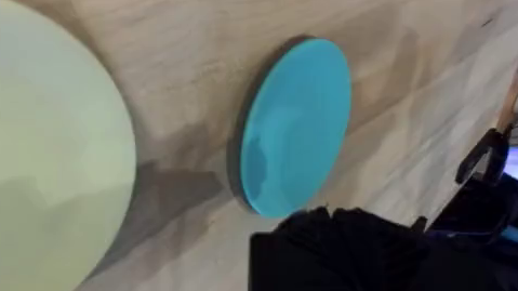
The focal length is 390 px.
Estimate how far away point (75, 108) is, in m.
0.136
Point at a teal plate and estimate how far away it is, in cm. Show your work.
Location: (297, 120)
Opposite edges: (268, 217), (322, 39)
Size in the image = √((322 - 268)² + (217 - 39)²) = 186 px
Physical size ≈ 11.4 cm
Distance from the camera = focal length · physical size / size in the image = 390 · 11.4 / 186 = 23.9 cm
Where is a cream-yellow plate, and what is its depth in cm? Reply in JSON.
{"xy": [16, 142], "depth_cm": 12.9}
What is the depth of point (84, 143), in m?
0.144
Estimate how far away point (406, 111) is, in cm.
40.6
